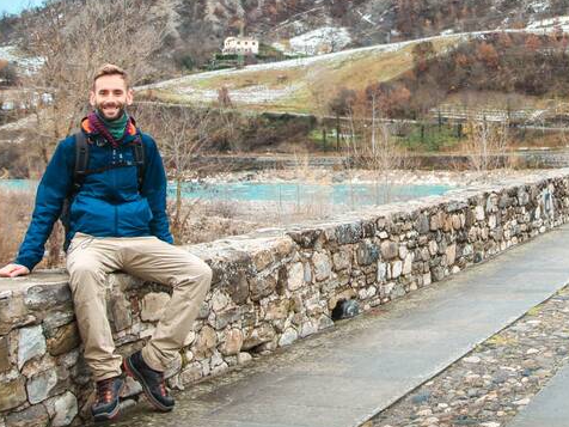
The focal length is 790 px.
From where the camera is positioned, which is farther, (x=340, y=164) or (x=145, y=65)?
(x=340, y=164)

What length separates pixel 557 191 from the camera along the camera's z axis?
1315cm

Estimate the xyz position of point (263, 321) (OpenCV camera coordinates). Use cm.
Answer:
(-15, 80, 589)

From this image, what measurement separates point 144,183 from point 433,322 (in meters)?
2.97

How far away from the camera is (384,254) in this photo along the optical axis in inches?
299

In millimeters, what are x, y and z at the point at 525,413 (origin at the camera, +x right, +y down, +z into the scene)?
(1089, 904, 3535)

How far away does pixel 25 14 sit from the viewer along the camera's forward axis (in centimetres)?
2593

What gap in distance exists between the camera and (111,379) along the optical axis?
13.9ft

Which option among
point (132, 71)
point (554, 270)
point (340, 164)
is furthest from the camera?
point (340, 164)

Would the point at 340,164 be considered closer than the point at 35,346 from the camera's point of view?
No

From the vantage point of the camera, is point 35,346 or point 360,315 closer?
point 35,346

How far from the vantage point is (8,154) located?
32.1 meters

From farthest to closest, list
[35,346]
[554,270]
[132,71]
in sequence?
[132,71] → [554,270] → [35,346]

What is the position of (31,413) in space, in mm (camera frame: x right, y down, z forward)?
(-1262, 999, 4036)

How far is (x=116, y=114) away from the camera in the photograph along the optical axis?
4.69 meters

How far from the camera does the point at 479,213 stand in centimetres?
979

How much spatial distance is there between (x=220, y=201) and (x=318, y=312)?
3118 centimetres

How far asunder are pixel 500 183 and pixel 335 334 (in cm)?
573

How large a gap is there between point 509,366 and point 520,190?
249 inches

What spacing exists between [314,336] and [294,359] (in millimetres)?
715

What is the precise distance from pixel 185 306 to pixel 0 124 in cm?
3661

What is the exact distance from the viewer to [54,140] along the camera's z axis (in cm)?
2159

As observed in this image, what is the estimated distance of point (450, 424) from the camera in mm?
4305
